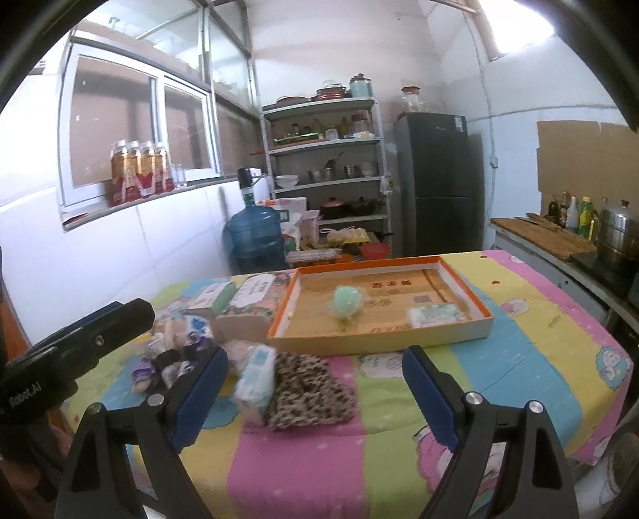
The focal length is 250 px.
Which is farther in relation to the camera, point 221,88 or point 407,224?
point 407,224

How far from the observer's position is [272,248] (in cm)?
116.6

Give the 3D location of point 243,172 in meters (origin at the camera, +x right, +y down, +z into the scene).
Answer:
(-0.344, -0.500, 1.036)

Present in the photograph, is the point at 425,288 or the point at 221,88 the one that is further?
the point at 221,88

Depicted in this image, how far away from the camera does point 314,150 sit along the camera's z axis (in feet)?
6.867

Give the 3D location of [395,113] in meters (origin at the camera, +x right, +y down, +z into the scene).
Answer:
(0.783, -1.633, 1.918)

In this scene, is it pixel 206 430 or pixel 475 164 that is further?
pixel 475 164

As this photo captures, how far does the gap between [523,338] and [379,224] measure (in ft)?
6.660

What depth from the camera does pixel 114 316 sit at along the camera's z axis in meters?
0.093

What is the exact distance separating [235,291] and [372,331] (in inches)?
9.17

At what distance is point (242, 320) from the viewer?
0.324 meters

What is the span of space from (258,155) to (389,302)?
2.042m

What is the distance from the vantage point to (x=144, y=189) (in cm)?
55.2

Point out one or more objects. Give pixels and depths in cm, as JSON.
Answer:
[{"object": "orange-rimmed cardboard tray", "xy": [481, 319], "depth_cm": 25.8}, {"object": "dark fridge", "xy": [437, 179], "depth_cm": 171.4}, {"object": "leopard-print cloth", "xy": [309, 389], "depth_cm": 23.3}, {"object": "mint-green sponge", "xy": [348, 302], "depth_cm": 34.9}, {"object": "small tissue pack", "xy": [435, 313], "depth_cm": 30.0}, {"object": "metal shelf rack", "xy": [326, 183], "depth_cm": 198.6}]

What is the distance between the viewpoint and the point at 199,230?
88.4 cm

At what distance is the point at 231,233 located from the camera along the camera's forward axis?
3.696ft

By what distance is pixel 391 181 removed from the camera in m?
1.891

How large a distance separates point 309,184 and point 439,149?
114.6 cm
